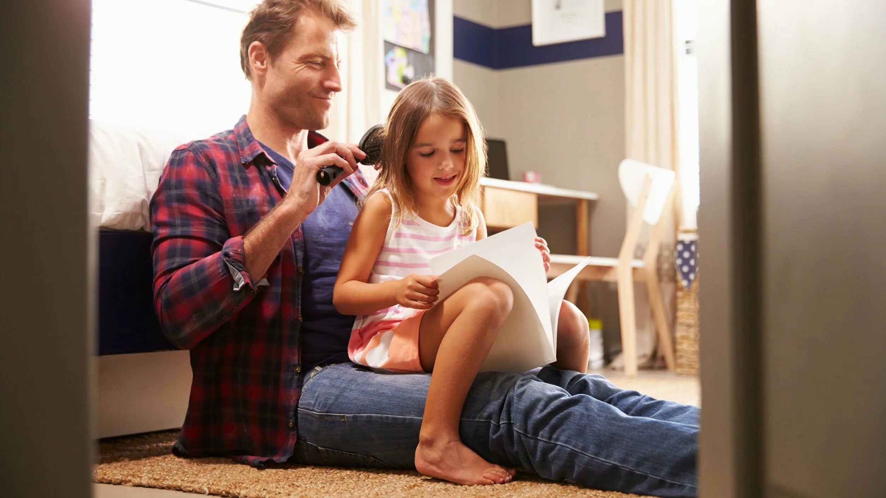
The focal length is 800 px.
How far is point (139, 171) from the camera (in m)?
1.46
